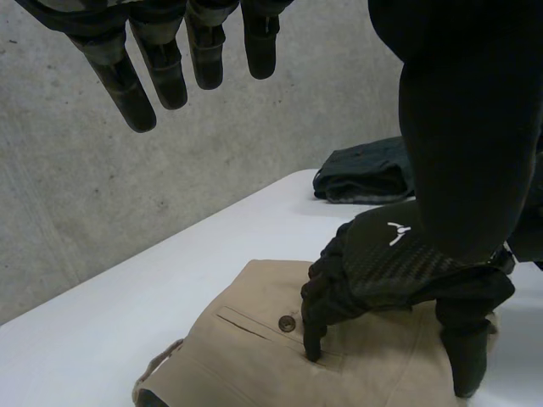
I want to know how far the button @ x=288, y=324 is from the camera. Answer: Around 29.8cm.
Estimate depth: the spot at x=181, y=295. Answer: Around 47.1cm.
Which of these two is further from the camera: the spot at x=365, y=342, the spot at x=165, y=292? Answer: The spot at x=165, y=292.
